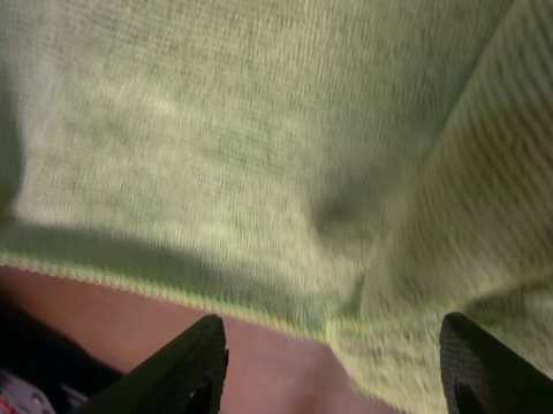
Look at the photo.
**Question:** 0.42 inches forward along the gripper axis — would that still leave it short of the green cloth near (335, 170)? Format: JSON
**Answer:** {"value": true}

